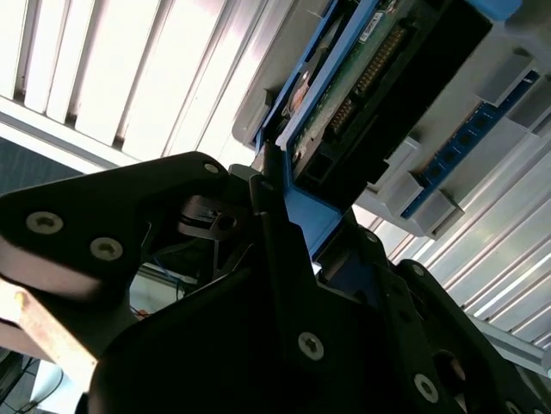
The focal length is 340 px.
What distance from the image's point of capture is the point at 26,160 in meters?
1.205

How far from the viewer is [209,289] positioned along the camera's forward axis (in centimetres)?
7.4

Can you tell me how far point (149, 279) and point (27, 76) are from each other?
111.6 cm

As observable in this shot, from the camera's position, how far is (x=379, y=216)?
0.312m

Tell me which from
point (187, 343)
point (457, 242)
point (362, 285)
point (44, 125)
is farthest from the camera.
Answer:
point (457, 242)

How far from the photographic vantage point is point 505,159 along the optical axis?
288 mm

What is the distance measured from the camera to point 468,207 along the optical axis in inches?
12.33

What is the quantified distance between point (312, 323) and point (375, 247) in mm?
56

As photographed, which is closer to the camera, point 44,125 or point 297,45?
point 297,45

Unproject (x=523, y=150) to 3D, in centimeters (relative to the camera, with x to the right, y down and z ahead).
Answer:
(20.9, -4.6, 28.3)

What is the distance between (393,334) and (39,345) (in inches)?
2.87

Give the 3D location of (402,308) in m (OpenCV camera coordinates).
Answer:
(0.032, 0.026, 0.086)

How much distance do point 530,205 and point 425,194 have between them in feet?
0.407

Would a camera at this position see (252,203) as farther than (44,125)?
No

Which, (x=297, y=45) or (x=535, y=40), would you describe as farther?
(x=297, y=45)

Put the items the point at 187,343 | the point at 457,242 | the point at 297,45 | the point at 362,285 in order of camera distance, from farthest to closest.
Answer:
the point at 457,242, the point at 297,45, the point at 362,285, the point at 187,343

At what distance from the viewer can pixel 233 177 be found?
11.6 centimetres

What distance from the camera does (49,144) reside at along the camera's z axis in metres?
0.287

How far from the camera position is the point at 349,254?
0.118 metres

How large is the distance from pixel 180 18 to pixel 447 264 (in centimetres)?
33.0

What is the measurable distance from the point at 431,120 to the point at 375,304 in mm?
223

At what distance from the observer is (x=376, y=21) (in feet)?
0.358

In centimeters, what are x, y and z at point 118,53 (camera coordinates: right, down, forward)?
(-11.5, -11.2, 25.0)
